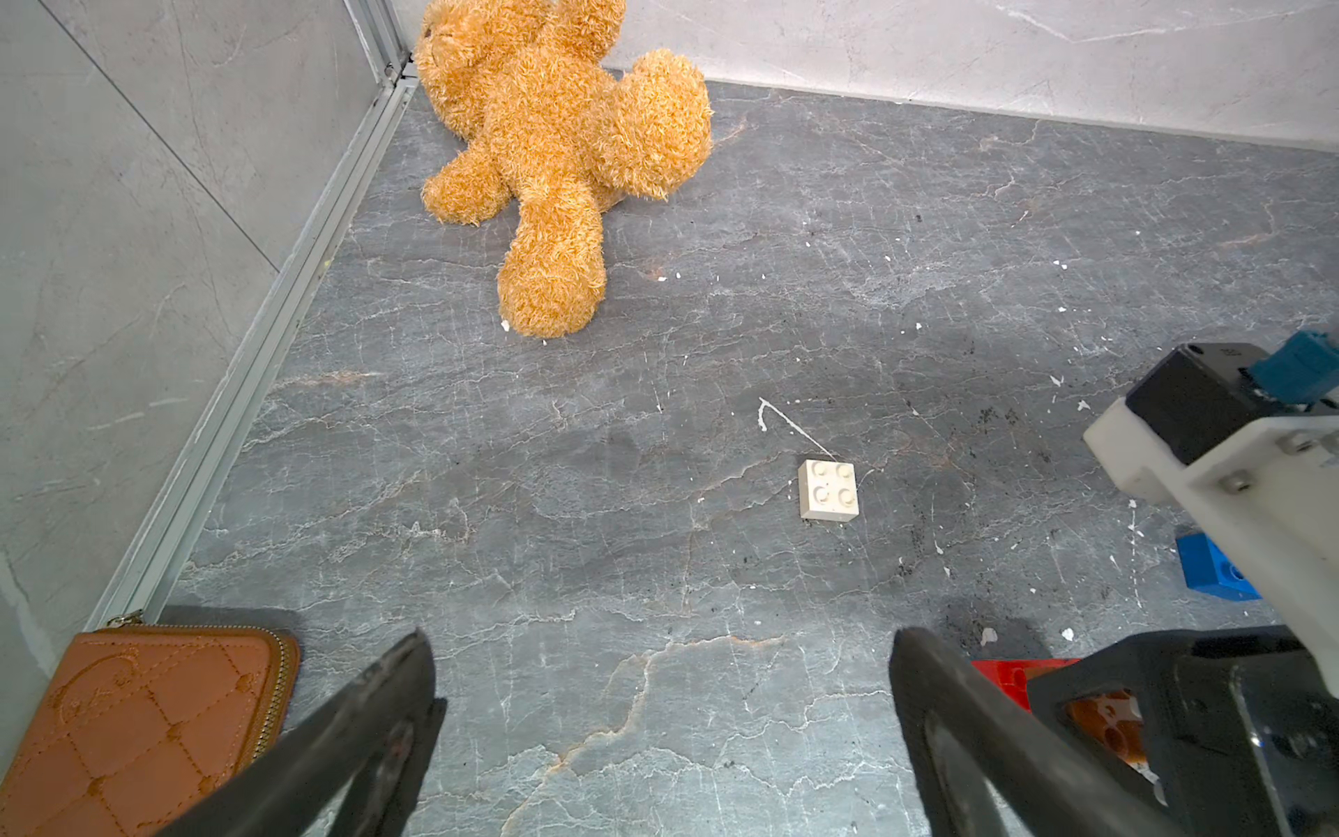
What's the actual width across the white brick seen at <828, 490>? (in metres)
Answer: Maybe 0.035 m.
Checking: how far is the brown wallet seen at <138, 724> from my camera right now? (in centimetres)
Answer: That's 21.4 cm.
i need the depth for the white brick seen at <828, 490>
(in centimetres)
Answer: About 29.6 cm.
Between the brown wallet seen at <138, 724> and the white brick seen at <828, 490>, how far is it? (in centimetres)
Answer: That's roughly 36.4 cm.
